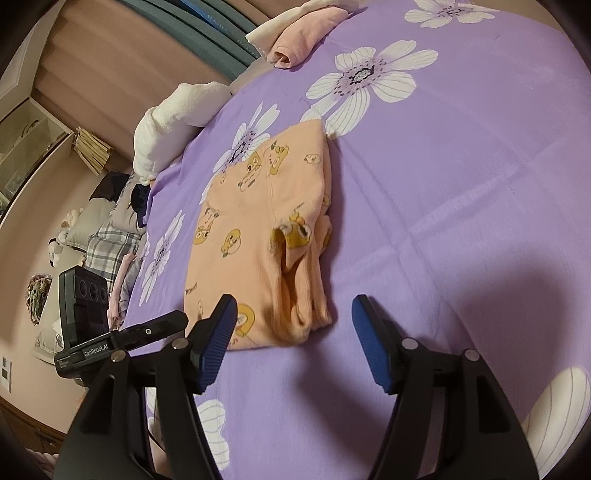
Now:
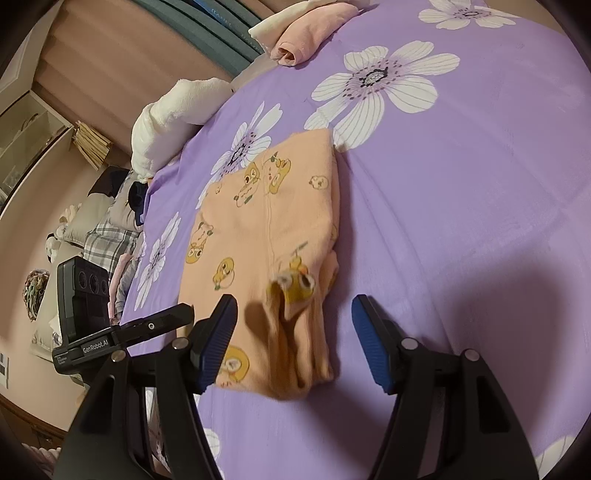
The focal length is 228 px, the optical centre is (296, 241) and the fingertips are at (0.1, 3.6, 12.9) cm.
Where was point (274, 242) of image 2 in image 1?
[275, 210]
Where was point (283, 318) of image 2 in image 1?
[285, 267]
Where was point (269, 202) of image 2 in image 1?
[270, 182]
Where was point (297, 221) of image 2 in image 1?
[295, 190]
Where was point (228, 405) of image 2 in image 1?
[234, 368]
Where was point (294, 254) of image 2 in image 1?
[293, 211]
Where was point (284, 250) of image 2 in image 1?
[284, 213]
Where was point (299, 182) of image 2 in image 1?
[295, 160]
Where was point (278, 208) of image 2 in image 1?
[278, 184]
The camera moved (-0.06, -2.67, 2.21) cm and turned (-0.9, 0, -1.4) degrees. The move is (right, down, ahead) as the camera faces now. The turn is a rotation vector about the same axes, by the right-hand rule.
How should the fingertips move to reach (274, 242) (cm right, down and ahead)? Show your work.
Same point in image 1: (275, 210)
Lens distortion: small
Corrected for the turn = (275, 210) rotated by (0.9, 0, 1.4) degrees = (276, 206)
Parallax in y = 206 - 242 = -36 px
Pixels from centre = 206 - 241 = -35 px
Depth = (focal length · move down - pixels from centre · move ahead) / parallax = (228 · (-2.67) - (-35) · 2.21) / (-36) = (-608.76 - (-77.35)) / (-36) = -531.41 / (-36) = 14.8 cm
Right of the camera = (x - centre x) · depth / focal length = (274 - 296) · 14.8 / 228 = -1.4 cm
Down from the camera = (y - centre y) · depth / focal length = (242 - 241) · 14.8 / 228 = 0.1 cm
Offset = (right, down, depth) - fingertips = (-1.4, 0.1, 14.8) - (0.1, 3.6, 12.9) = (-1.5, -3.5, 1.9) cm
Would closing now pinch that exact spot? no
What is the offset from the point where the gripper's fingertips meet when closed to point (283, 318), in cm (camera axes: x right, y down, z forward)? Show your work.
Same point in image 1: (285, 267)
Lens distortion: small
Corrected for the turn = (285, 267) rotated by (0.9, 0, 1.4) degrees = (284, 263)
Parallax in y = 263 - 318 = -55 px
Pixels from centre = 263 - 241 = 22 px
Depth = (focal length · move down - pixels from centre · move ahead) / parallax = (228 · (-2.67) - 22 · 2.21) / (-55) = (-608.76 - 48.62) / (-55) = -657.38 / (-55) = 12.0 cm
Right of the camera = (x - centre x) · depth / focal length = (283 - 296) · 12.0 / 228 = -0.7 cm
Down from the camera = (y - centre y) · depth / focal length = (318 - 241) · 12.0 / 228 = 4.1 cm
Offset = (right, down, depth) - fingertips = (-0.7, 4.1, 12.0) - (0.1, 3.6, 12.9) = (-0.8, 0.5, -0.9) cm
Would closing now pinch that exact spot? yes
